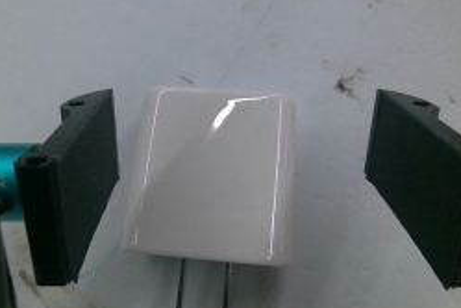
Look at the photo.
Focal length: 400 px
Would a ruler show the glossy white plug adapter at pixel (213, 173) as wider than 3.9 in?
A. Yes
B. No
B
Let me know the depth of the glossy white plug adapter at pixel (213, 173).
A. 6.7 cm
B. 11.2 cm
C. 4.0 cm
B
